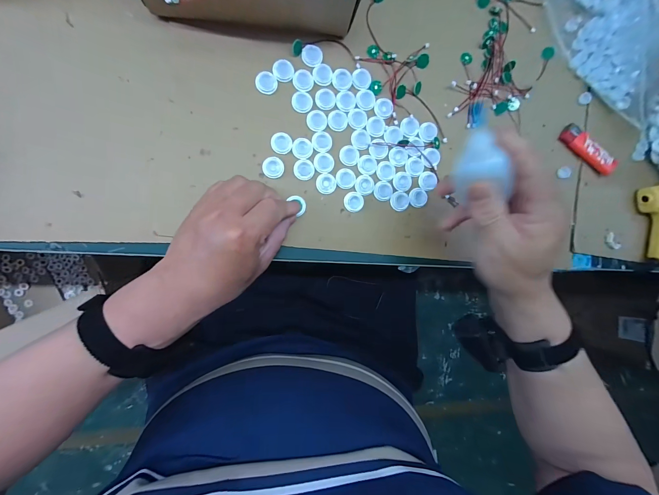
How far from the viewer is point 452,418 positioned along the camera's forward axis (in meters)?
1.143

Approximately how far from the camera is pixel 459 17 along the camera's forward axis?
13.45 inches

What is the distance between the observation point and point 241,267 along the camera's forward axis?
25.1 cm

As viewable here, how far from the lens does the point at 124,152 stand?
11.34 inches

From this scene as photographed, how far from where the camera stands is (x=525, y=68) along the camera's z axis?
354mm

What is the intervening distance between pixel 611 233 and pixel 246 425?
526 millimetres

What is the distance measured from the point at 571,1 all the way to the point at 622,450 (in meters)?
0.516

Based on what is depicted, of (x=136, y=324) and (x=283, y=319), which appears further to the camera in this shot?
(x=283, y=319)

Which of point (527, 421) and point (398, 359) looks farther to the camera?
point (398, 359)

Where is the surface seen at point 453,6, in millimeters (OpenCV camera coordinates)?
(150, -291, 340)

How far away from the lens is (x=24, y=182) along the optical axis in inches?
10.74

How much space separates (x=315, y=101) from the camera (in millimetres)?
315

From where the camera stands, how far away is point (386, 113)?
324 millimetres

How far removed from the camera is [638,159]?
1.247 feet

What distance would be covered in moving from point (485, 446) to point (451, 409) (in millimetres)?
221

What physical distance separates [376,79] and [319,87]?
6.7 cm

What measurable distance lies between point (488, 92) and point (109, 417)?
54.57 inches

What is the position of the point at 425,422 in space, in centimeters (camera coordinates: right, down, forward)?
(37.9, 69.3, 111.4)

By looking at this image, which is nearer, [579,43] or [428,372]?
[579,43]

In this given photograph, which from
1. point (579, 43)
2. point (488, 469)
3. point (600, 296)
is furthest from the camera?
point (488, 469)

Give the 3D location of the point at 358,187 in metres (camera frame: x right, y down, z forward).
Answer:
(0.033, -0.069, 0.325)

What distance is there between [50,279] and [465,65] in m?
1.241

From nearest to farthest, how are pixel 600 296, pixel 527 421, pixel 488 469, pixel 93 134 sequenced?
pixel 93 134 → pixel 527 421 → pixel 600 296 → pixel 488 469
